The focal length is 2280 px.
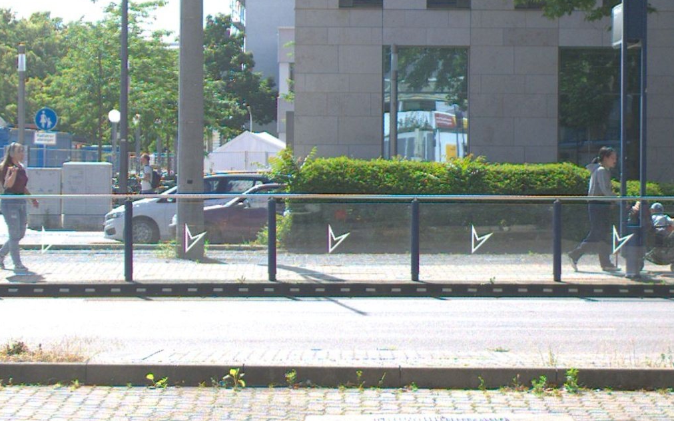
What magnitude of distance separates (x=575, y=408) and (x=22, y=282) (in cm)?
1555

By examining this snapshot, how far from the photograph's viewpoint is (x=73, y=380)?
14592mm

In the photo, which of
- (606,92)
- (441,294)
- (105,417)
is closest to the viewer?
(105,417)

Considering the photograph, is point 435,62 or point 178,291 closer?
point 178,291

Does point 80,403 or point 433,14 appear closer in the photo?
point 80,403

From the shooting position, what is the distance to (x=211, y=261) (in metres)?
33.8

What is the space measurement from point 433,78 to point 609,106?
545 centimetres

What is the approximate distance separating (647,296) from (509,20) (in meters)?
37.2

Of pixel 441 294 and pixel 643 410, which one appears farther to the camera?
pixel 441 294

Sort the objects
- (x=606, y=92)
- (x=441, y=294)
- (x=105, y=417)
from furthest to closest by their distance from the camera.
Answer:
(x=606, y=92)
(x=441, y=294)
(x=105, y=417)

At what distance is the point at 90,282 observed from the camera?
28234 mm

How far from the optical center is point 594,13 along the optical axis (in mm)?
64773

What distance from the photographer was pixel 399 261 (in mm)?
34139

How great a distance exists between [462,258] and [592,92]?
29.0 m

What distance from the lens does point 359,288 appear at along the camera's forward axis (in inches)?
1105

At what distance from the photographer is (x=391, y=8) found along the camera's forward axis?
65.0 m

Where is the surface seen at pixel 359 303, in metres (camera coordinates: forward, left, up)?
(27.23, -0.27, -1.10)

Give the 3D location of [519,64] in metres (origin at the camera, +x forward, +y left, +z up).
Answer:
(64.88, -5.21, 4.11)

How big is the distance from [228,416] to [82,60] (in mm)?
64757

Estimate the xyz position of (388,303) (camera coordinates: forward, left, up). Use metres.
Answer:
(27.30, -0.62, -1.11)

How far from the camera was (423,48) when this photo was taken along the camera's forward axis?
6520cm

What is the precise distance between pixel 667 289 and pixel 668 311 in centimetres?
179

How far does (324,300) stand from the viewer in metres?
27.8
